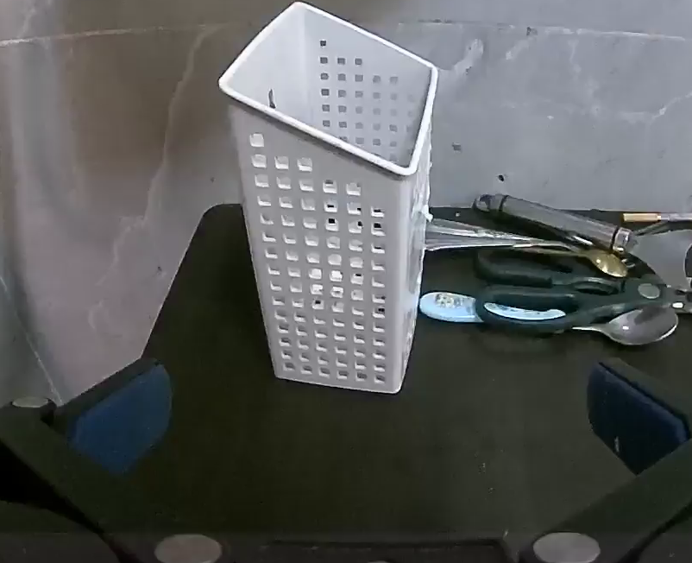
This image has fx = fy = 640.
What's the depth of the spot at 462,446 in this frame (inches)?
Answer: Roughly 12.0 inches.
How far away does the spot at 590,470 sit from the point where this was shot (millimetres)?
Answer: The depth is 288 millimetres.
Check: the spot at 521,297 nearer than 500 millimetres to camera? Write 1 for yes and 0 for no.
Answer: 1
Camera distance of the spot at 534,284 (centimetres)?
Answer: Somewhere near 38.6 centimetres.
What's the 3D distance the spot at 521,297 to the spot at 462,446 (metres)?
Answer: About 0.108 metres apart.
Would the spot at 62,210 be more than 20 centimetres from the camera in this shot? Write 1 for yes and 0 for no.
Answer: 1
